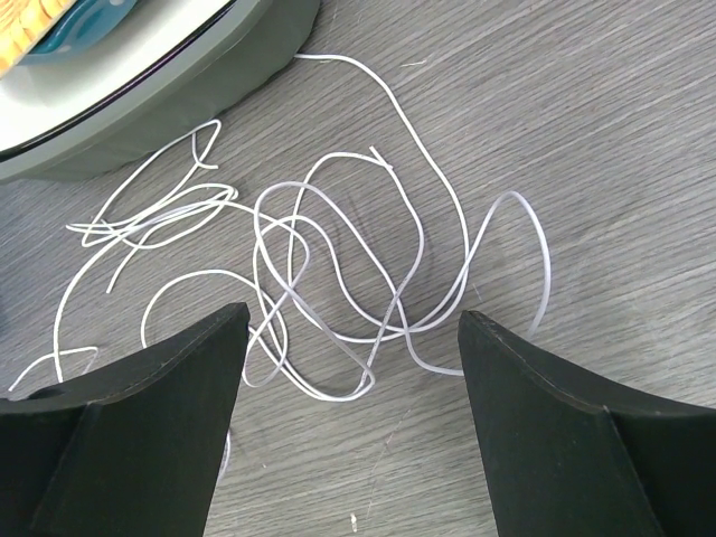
[request] which is nearer, the surface at (86, 338) or the surface at (435, 349)
[reply] the surface at (435, 349)
[request] Which has more distance from the camera: the surface at (586, 138) or the surface at (143, 269)?
[reply] the surface at (143, 269)
[request] Work out how far the surface at (100, 337) is from the camera's viewpoint.
[reply] 27.2 cm
[request] Camera distance of the surface at (464, 180)?
[reply] 20.1 cm
[request] Estimate depth: the surface at (678, 170).
[reply] 17.2 cm
[request] I need the actual distance from the surface at (586, 138) to the surface at (678, 170), not the on-screen one.
[reply] 3.7 cm
